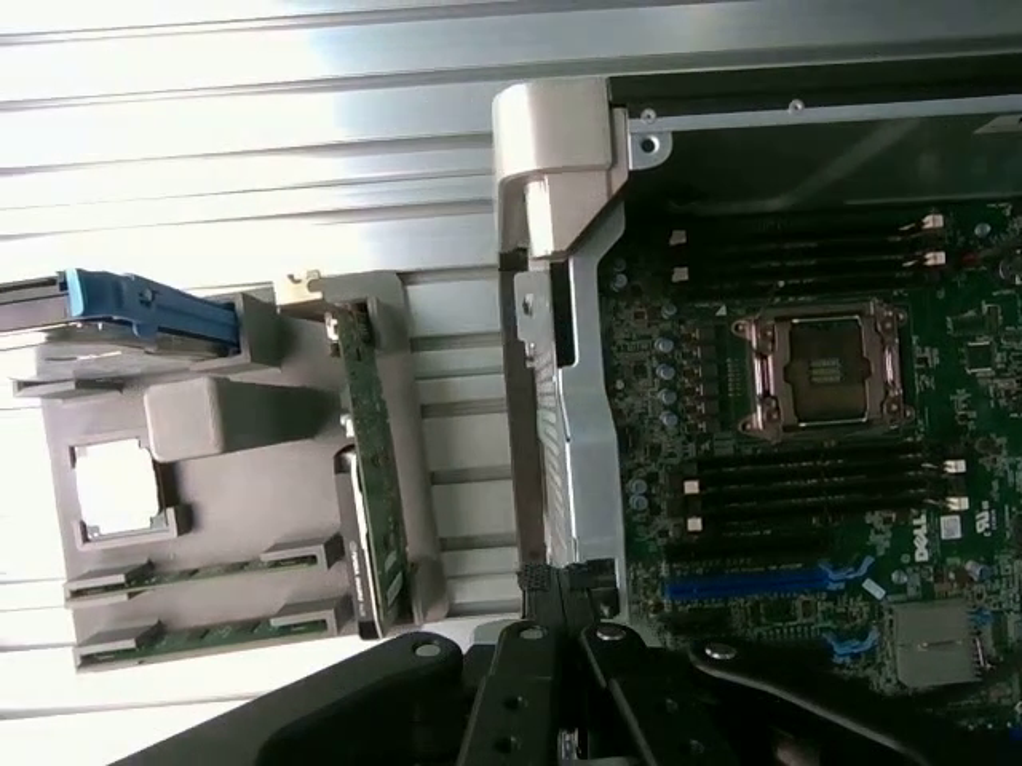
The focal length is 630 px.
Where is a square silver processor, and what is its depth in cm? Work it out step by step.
Position in the image: (824, 359)
Opposite edges: (753, 376), (900, 365)
Size in the image = sqrt((900 - 753)^2 + (376 - 365)^2) = 147 px
Actual size ≈ 8.5 cm
Distance from the camera = focal length * actual size / size in the image = 630 * 8.5 / 147 = 36.4 cm
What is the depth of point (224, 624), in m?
0.36
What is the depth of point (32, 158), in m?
0.37
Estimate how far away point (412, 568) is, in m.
0.34
